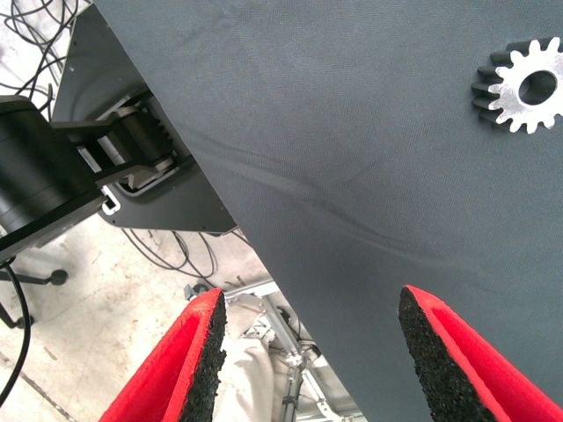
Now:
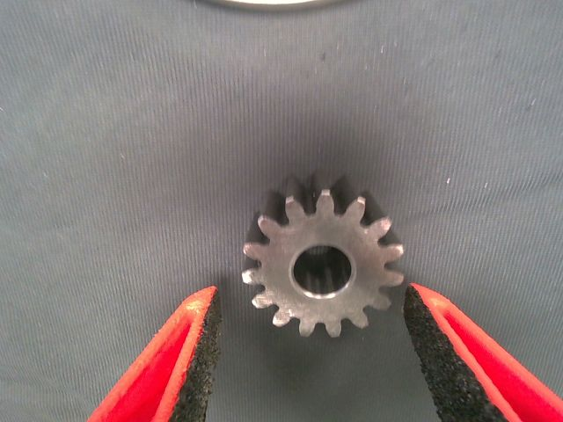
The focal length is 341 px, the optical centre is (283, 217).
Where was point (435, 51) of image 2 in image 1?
out of view
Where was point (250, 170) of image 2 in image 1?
[482, 35]
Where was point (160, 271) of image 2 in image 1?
[402, 99]
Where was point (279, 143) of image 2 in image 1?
[507, 17]
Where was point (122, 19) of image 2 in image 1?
out of view
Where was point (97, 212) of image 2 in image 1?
[377, 54]
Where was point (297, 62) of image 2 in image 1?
out of view
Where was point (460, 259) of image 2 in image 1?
out of view
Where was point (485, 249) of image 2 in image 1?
out of view
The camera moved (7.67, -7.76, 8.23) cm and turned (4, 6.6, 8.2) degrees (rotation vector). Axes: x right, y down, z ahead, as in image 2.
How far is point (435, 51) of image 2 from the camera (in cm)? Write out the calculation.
Same point in image 1: out of view, so can't triangulate
Depth by eye ~ 8.9 cm
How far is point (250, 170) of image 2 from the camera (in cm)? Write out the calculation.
Same point in image 1: (482, 35)
Lens distortion: small
With the camera's turn undone = (482, 35) rotated by (-4, -6.6, -8.2) degrees = (403, 52)
Parallax in x = 403 - 250 = 153 px
Pixels from centre = 403 - 283 = 120 px
Depth = (focal length * move right - pixels from centre * move ahead) / parallax = (341 * 7.67 - 120 * 8.23) / 153 = (2615.47 - 987.6) / 153 = 1627.87 / 153 = 10.6 cm
